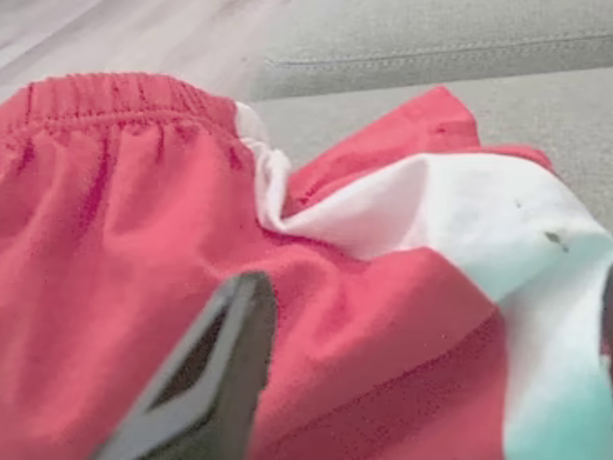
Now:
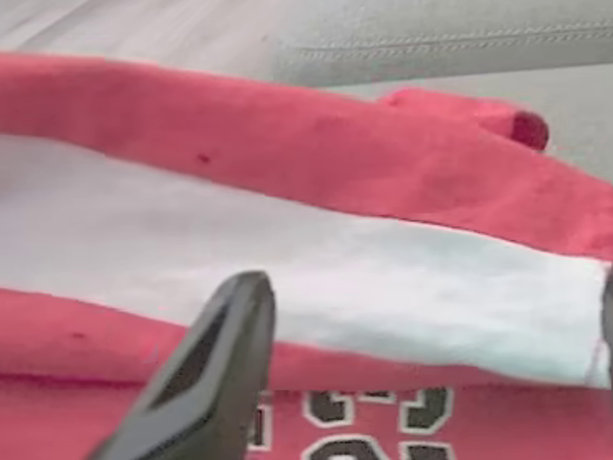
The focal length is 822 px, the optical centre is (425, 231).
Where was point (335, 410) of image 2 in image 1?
hidden
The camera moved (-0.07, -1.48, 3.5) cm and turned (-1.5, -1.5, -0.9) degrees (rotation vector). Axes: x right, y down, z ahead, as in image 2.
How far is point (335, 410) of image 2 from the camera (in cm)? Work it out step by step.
Same point in image 1: hidden, so can't triangulate
Depth ≈ 17.6 cm
